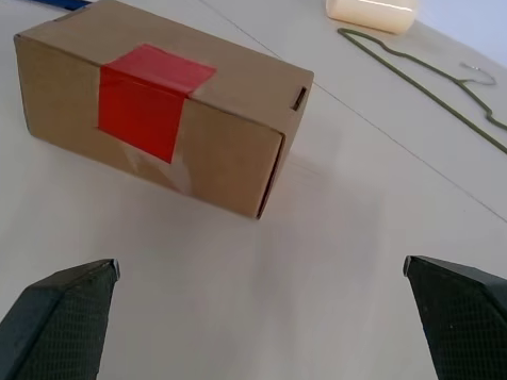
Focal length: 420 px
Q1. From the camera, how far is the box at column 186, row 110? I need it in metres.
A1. 0.205

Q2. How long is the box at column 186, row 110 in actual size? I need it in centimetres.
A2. 14.3

